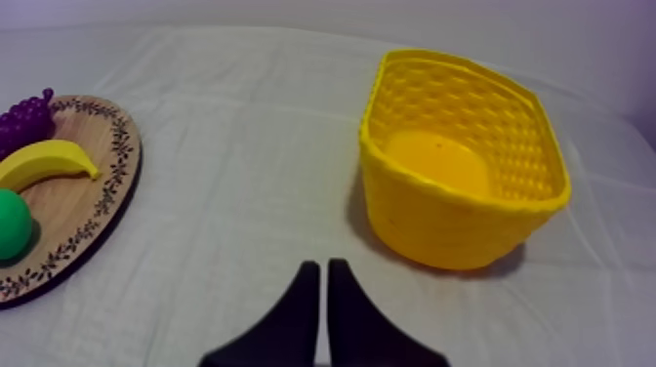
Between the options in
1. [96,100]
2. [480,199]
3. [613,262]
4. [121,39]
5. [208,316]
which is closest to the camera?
[480,199]

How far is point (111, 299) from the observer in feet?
0.800

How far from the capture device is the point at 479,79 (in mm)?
386

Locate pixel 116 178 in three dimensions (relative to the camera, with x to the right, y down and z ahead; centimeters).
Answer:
(-20.9, -0.7, 31.3)

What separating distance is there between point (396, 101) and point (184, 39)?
35.9 cm

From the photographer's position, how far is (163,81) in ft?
1.469

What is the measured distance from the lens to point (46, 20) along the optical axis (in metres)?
0.548

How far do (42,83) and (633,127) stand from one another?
103.8 cm

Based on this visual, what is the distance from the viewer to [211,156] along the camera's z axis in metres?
0.365

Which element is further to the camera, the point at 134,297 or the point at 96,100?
the point at 96,100

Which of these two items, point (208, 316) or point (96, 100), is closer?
point (208, 316)

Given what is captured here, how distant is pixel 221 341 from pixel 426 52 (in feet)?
1.093

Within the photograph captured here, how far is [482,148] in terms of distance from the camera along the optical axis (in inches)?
16.62

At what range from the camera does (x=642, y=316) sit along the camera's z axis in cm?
29.7

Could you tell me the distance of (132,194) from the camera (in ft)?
1.036

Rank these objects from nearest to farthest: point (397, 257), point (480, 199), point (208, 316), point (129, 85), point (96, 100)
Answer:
point (480, 199), point (208, 316), point (397, 257), point (96, 100), point (129, 85)

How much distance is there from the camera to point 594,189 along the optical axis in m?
0.428

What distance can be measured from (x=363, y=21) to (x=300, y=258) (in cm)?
43.7

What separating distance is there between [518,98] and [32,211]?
0.515 m

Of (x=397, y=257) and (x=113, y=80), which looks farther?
(x=113, y=80)

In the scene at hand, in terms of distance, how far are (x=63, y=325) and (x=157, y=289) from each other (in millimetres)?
86

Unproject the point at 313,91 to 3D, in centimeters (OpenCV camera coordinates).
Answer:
(-3.2, -11.9, 47.1)

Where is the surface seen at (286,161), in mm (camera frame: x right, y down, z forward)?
(-52, -24, 376)
